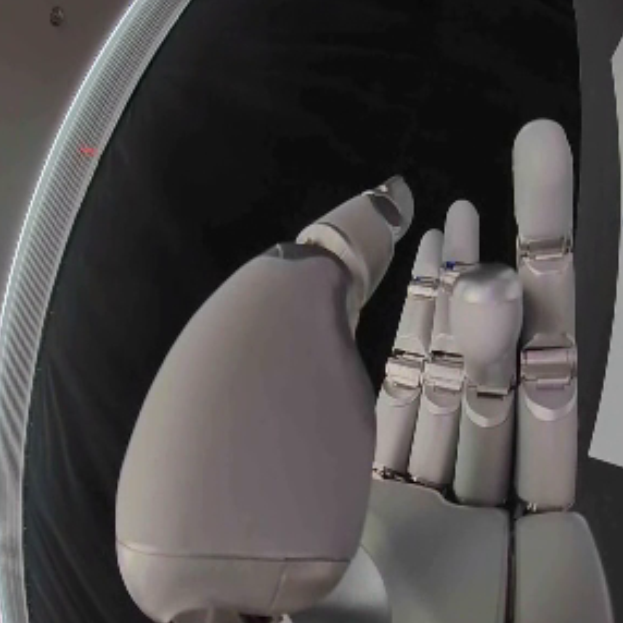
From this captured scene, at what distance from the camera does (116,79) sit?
1.232 meters

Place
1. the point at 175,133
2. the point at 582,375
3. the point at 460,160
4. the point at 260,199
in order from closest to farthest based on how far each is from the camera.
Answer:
the point at 582,375 → the point at 460,160 → the point at 260,199 → the point at 175,133

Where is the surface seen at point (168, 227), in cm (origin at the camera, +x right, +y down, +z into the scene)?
(-45.0, -20.6, 86.0)

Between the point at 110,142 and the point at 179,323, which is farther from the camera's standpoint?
the point at 110,142

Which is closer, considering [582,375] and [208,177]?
[582,375]

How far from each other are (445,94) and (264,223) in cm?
48.4

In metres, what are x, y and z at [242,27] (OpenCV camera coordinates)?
(-0.294, -0.878, 0.938)

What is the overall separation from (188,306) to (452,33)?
89.0cm

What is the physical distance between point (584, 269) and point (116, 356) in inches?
46.71

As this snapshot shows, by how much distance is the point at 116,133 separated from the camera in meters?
1.250

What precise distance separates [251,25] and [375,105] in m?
0.686

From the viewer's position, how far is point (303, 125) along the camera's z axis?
69.5cm

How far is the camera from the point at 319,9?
763mm

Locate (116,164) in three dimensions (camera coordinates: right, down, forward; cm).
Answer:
(-91.8, -53.2, 115.6)

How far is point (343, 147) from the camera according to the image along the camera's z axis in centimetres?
63.5

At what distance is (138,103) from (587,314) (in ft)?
5.683

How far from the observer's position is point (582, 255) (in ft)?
0.853

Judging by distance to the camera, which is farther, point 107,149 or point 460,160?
point 107,149

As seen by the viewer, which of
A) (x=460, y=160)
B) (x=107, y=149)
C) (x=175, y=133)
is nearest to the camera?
(x=460, y=160)

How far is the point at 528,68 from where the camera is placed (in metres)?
0.482

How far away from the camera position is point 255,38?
34.48 inches

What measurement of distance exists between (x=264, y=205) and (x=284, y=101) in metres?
0.264

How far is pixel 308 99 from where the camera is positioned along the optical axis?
2.315ft
